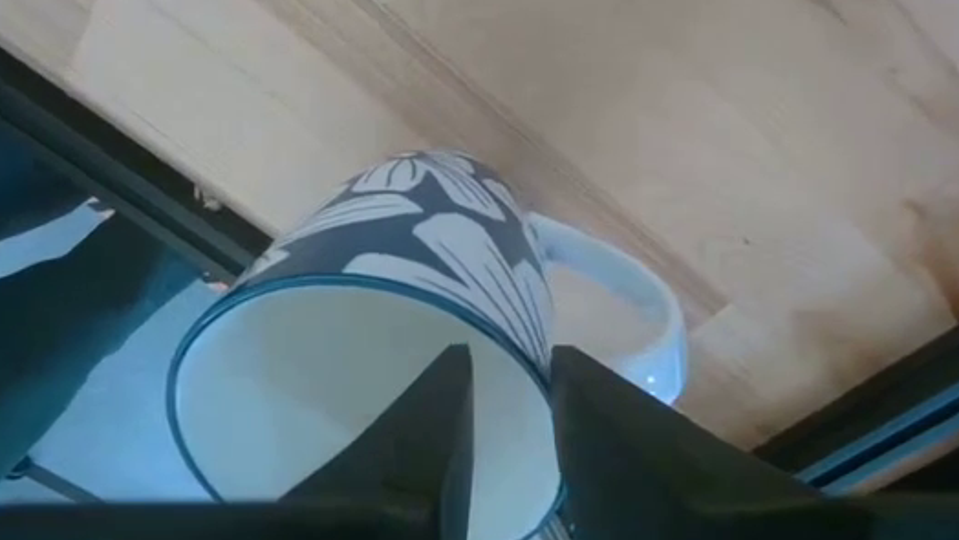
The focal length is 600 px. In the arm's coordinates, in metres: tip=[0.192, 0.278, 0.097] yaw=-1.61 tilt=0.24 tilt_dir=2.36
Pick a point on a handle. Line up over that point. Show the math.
Handle: at (652, 368)
Where the gripper would land: (524, 358)
Offset right in the image ≈ 0.029 m
Offset up in the image ≈ -0.017 m
Image right, in the arm's axes = (cos(yaw), sin(yaw)) = (cos(-1.61), sin(-1.61)) = (-0.039, -0.999)
Image up, in the arm's axes = (-sin(yaw), cos(yaw)) = (0.999, -0.039)
Move = offset right × image right + offset up × image up = 0.029 × (-0.039, -0.999) + (-0.017) × (0.999, -0.039) = (-0.018, -0.028) m
Target = tip + move = (0.192, 0.278) + (-0.018, -0.028) = (0.174, 0.250) m
Length of the move = √((-0.018)² + (-0.028)²) = 0.033 m
Lined up before moving (within 0.02 m)? 0.033 ≥ 0.02, so no
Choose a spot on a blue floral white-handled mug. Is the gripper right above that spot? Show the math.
Blue floral white-handled mug: at (403, 275)
Where the gripper would land: (524, 358)
Offset right in the image ≈ -0.023 m
Offset up in the image ≈ 0.017 m
Image right, in the arm's axes = (cos(yaw), sin(yaw)) = (cos(-1.61), sin(-1.61)) = (-0.039, -0.999)
Image up, in the arm's axes = (-sin(yaw), cos(yaw)) = (0.999, -0.039)
Move = offset right × image right + offset up × image up = -0.023 × (-0.039, -0.999) + 0.017 × (0.999, -0.039) = (0.018, 0.022) m
Target = tip + move = (0.192, 0.278) + (0.018, 0.022) = (0.210, 0.300) m
Length of the move = √(0.018² + 0.022²) = 0.028 m
Lined up (within 0.02 m)? 0.028 ≥ 0.02, so no
